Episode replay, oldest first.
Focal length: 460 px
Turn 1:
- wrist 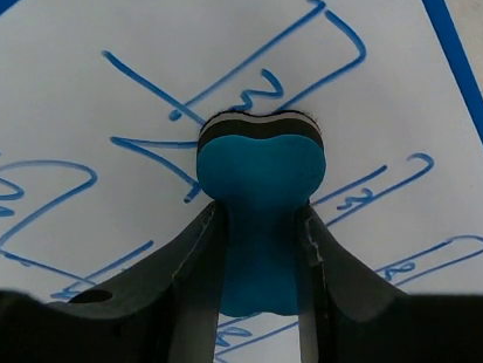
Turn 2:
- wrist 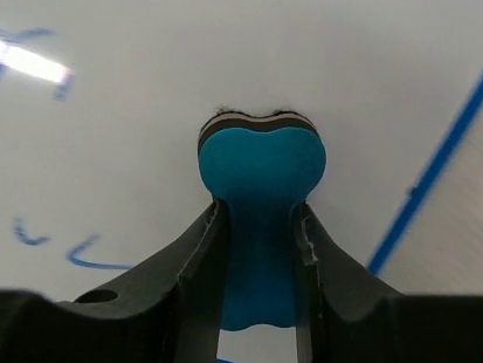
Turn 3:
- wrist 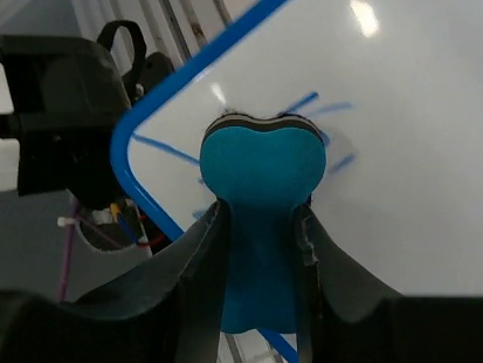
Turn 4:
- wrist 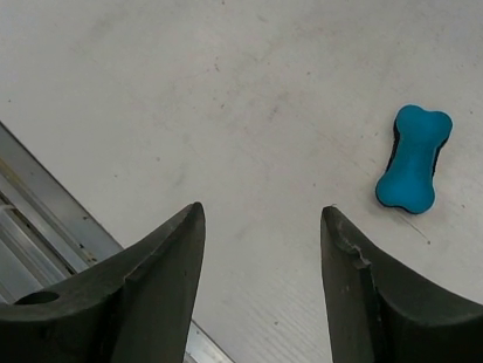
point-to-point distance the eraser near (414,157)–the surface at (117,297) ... 26.6 cm
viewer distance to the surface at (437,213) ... 31.5 cm
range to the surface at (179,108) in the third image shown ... 15.4 cm
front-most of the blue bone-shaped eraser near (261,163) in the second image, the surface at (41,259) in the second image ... the blue bone-shaped eraser near (261,163) in the second image
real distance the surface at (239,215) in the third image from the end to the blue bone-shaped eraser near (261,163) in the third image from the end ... 1.8 cm
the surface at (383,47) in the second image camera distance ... 16.6 cm
